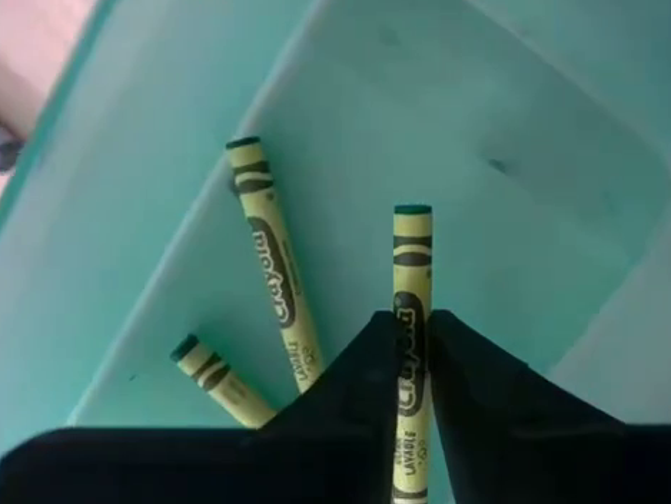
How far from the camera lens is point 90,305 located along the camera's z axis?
0.13 m

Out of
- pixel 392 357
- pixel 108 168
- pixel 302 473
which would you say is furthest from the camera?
pixel 108 168

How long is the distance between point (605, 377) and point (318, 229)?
97mm

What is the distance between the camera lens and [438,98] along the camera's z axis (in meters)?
0.11

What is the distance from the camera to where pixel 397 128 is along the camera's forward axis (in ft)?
0.38

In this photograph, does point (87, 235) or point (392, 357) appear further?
point (87, 235)

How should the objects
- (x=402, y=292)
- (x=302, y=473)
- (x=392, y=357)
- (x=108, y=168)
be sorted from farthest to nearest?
(x=108, y=168)
(x=402, y=292)
(x=392, y=357)
(x=302, y=473)

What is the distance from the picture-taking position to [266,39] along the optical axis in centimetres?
11.3

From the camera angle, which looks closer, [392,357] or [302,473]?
[302,473]

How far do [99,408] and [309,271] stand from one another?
7.2 centimetres

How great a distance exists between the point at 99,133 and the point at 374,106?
6.8cm

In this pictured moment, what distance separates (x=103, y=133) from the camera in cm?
11.9

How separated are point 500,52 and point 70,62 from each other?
10.3 cm

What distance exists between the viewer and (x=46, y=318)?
0.13 meters

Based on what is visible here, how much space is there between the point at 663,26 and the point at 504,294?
7.9cm

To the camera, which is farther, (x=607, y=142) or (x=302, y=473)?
(x=607, y=142)

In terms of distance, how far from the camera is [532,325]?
12.5 cm

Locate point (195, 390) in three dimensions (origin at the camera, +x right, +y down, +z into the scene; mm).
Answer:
(-39, 39, 132)

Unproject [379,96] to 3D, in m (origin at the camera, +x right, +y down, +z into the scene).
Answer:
(0.011, -0.038, 0.114)

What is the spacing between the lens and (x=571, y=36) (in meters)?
0.11

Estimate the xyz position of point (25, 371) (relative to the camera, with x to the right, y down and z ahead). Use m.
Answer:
(-0.085, 0.033, 0.134)

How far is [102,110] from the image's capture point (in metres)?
0.12
